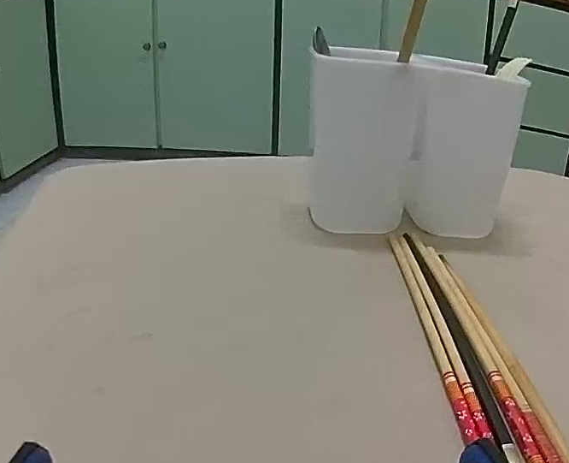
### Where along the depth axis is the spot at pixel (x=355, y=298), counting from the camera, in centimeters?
Around 29.4 centimeters.

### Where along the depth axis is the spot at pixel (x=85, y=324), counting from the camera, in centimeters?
Around 25.8 centimeters.

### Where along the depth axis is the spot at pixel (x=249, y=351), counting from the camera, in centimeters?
Around 24.7 centimeters.

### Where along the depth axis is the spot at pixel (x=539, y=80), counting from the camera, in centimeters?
Around 163.6 centimeters.

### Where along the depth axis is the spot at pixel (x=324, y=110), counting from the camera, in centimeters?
Around 33.2 centimeters.

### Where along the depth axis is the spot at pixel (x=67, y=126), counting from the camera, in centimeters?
Around 206.1 centimeters.

